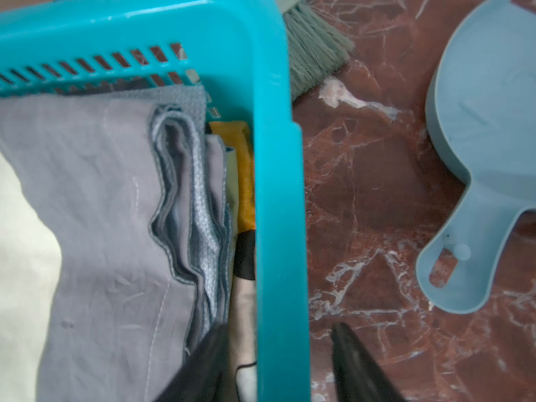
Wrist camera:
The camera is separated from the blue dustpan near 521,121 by 157mm.
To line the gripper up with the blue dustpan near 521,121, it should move 168mm right and 65mm up.
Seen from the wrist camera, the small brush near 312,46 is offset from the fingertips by 24mm right.
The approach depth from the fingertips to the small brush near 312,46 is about 156mm.
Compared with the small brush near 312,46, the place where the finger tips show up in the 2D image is lower.
